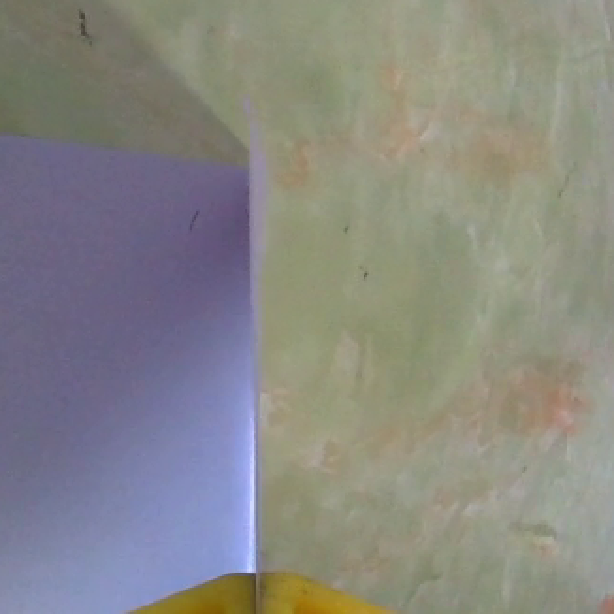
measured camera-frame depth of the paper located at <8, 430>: 12.2 cm
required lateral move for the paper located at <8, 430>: left
